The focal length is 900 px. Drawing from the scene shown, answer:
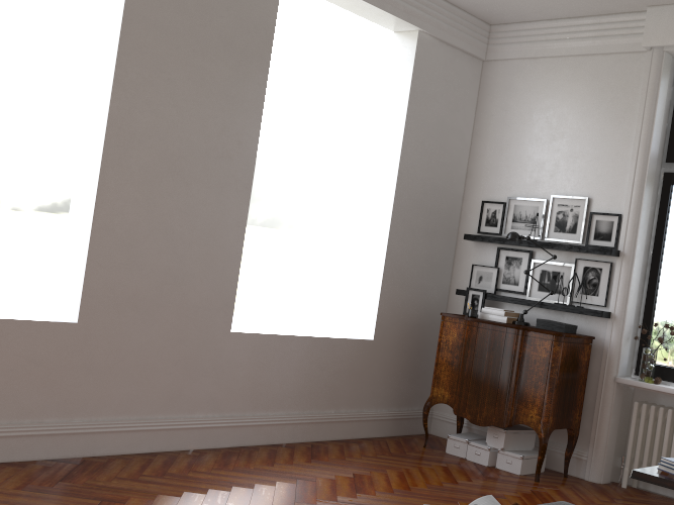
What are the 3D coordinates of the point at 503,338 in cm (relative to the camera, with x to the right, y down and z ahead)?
(138, 72, 736)

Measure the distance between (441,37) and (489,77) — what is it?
2.50 ft

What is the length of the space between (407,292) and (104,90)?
11.4 feet

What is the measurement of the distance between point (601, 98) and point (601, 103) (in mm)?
44

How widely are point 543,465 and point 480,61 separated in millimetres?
3844

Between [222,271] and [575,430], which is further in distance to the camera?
[575,430]

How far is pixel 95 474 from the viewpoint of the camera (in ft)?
18.2

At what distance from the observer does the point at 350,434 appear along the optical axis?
7783 mm

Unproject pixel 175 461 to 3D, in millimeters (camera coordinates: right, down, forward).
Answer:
(-1104, 1427, 6142)

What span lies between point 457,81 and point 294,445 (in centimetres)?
370

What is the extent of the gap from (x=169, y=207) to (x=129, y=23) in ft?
4.06

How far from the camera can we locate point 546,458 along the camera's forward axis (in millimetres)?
7538

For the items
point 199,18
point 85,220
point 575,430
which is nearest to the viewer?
point 85,220

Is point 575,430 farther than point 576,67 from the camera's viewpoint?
No

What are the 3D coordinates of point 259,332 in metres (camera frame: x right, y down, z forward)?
(-0.60, 0.63, 6.98)

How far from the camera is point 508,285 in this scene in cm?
816

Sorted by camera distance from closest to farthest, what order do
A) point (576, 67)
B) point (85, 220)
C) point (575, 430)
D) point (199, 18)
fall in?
point (85, 220), point (199, 18), point (575, 430), point (576, 67)

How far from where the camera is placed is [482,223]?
8431mm

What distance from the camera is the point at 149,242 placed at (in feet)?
20.1

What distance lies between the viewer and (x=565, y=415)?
7.26 metres

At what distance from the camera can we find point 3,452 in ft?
18.1

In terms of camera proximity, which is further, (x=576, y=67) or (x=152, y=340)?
(x=576, y=67)

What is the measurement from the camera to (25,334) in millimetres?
5558
